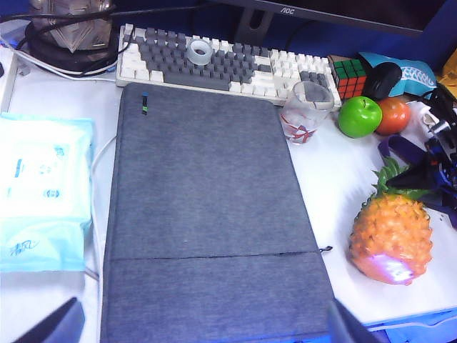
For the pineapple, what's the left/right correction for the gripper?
0.215 meters to the right
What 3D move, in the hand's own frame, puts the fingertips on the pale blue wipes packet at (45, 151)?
0.222 meters to the left, 0.090 meters down and 0.289 meters forward
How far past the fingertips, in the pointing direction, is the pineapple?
about 0.271 meters
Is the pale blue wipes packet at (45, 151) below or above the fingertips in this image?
above
